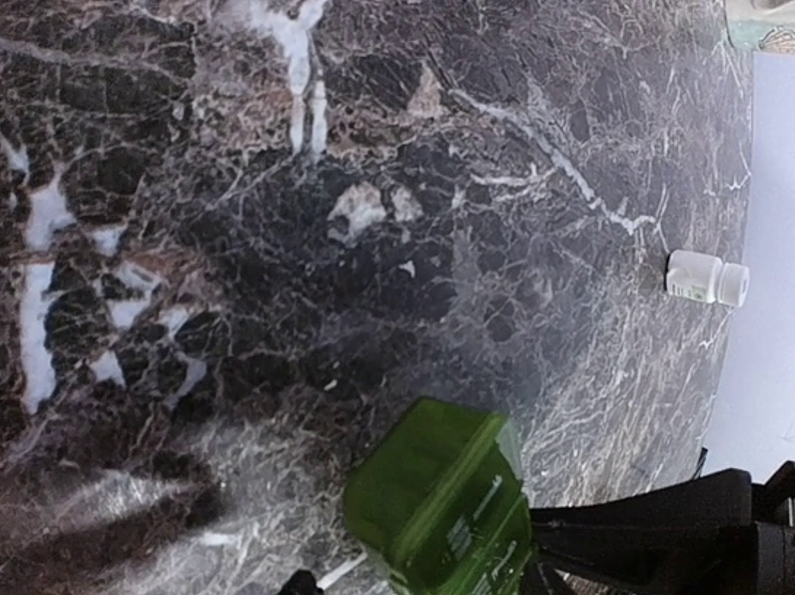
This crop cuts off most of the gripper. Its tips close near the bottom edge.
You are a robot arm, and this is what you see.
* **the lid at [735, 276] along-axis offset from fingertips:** 18.3 cm
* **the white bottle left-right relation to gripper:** Right
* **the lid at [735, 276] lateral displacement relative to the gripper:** 18.8 cm to the right
